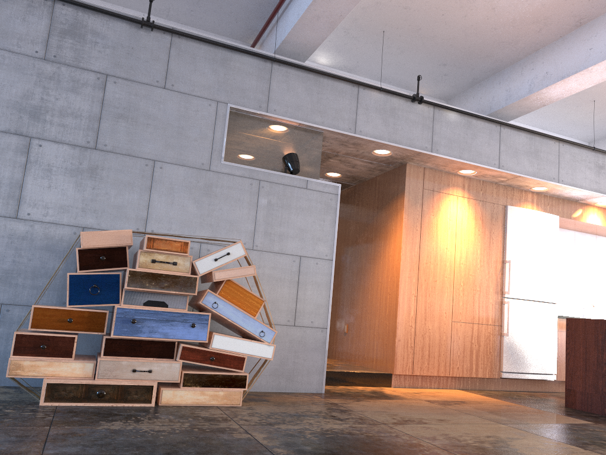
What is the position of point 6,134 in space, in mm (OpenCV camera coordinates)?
(-2632, -863, 4321)

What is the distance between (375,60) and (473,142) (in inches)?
62.7

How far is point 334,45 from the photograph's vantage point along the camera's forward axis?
247 inches

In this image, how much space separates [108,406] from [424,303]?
3.86 m

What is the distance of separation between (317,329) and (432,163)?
2.58m

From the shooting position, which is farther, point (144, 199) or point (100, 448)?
point (144, 199)

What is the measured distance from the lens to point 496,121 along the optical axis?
640 cm

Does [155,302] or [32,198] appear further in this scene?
[32,198]

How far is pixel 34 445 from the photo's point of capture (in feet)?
8.42

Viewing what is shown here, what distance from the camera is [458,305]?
660cm

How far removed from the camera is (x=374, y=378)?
6076mm

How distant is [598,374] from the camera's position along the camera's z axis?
5.39 metres

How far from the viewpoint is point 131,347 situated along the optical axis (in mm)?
3898

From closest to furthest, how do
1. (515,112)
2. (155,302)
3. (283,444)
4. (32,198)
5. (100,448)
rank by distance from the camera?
1. (100,448)
2. (283,444)
3. (155,302)
4. (32,198)
5. (515,112)

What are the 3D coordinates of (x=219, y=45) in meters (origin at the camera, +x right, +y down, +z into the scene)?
(-1.02, -1.86, 5.06)

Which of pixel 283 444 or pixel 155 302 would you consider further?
pixel 155 302

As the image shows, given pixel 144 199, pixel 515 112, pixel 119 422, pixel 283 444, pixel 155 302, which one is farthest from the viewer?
pixel 515 112

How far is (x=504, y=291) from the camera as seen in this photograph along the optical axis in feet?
22.6

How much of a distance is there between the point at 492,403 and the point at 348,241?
3.12 metres

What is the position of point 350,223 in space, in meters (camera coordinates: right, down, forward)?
(0.37, -0.23, 7.73)

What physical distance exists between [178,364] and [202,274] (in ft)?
2.28

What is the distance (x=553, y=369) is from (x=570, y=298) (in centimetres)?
185

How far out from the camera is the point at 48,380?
140 inches
